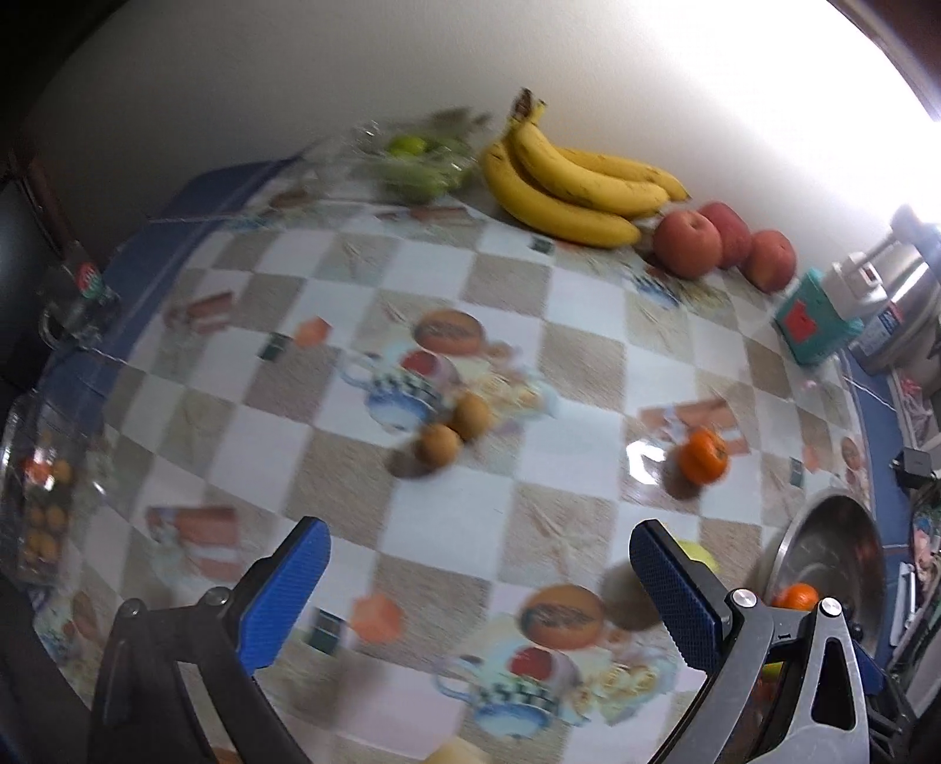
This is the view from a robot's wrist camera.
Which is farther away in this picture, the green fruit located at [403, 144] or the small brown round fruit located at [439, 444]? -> The green fruit.
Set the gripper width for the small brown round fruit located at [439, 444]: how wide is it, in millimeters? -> Roughly 24 mm.
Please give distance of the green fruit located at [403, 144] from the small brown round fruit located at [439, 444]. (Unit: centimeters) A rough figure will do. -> Roughly 37 cm.
